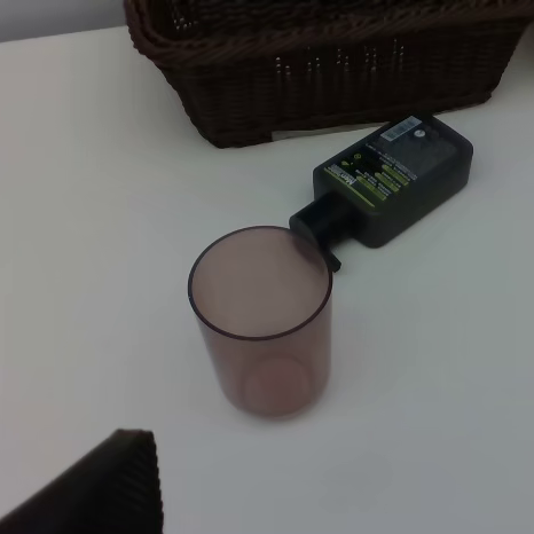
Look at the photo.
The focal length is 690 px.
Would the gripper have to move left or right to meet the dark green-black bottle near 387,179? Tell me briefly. Right, I think.
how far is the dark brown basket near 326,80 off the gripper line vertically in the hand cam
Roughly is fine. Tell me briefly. Jog 12 mm up.
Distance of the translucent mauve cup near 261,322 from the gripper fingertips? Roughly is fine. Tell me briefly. 274 mm in a straight line.
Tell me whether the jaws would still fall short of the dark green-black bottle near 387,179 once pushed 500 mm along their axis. no
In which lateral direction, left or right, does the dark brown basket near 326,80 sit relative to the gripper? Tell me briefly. From what I can see, left.
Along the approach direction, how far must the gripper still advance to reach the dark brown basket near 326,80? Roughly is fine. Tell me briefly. 410 mm along the approach axis.
